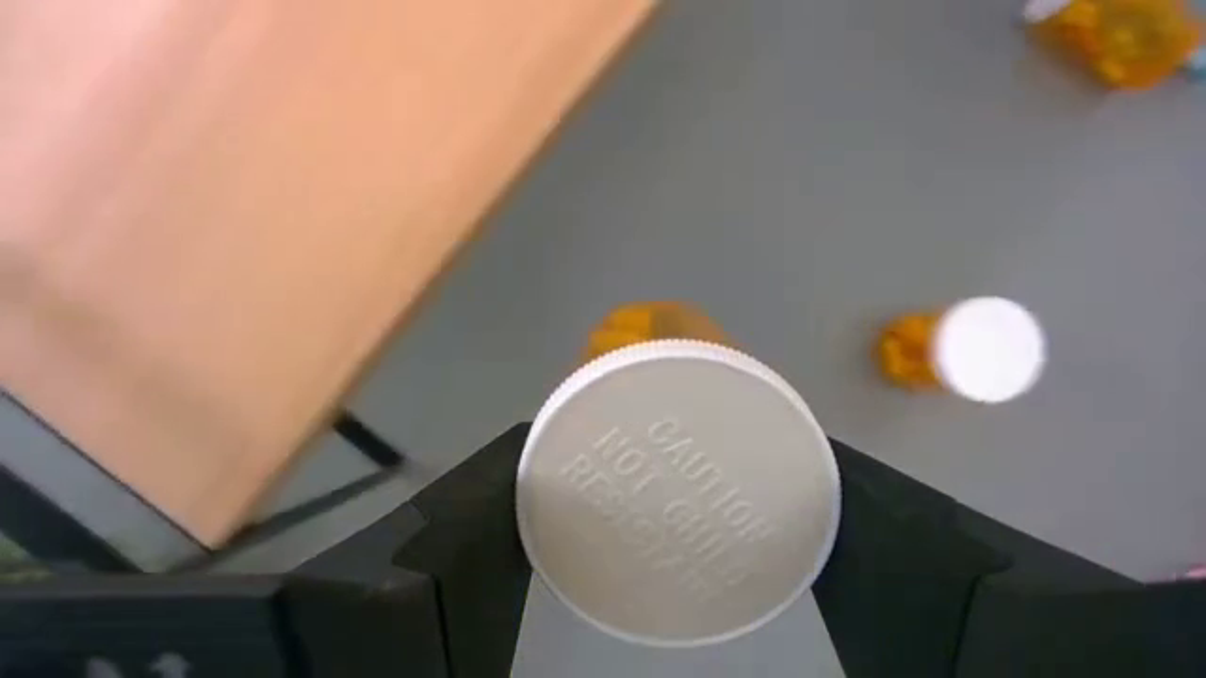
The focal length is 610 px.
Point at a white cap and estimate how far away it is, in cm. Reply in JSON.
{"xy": [681, 492], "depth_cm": 8.6}
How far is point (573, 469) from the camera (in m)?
0.09
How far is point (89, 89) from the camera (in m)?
0.17
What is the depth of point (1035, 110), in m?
0.32
